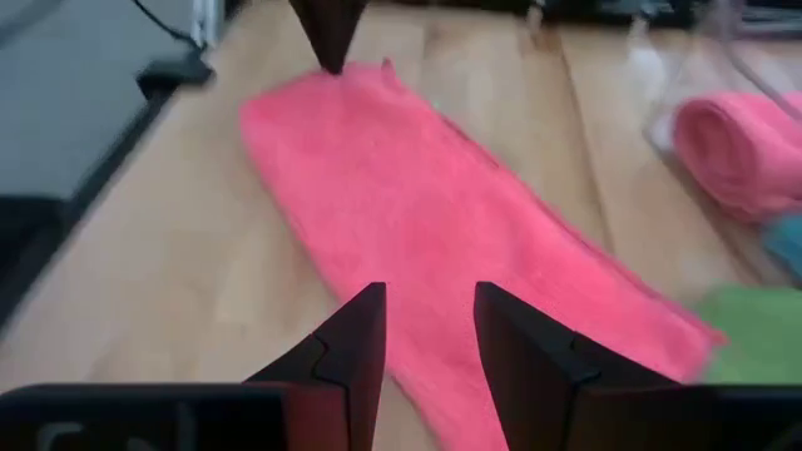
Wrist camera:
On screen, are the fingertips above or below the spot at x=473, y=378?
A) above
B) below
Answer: A
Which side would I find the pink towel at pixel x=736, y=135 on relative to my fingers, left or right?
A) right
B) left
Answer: A
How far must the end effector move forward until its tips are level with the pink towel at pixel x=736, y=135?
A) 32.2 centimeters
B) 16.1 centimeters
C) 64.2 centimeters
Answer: B
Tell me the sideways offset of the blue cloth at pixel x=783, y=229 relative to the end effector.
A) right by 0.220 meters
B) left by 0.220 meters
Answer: A
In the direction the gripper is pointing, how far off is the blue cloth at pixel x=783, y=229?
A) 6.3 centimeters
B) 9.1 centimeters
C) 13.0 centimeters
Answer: C
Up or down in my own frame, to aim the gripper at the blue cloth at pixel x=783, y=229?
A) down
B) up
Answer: A
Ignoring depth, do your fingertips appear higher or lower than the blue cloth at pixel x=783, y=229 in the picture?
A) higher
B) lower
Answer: B
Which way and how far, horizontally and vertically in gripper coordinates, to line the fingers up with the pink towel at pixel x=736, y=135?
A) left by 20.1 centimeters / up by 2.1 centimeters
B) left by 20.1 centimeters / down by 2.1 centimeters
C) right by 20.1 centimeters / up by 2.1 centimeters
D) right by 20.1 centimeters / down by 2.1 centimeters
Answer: C
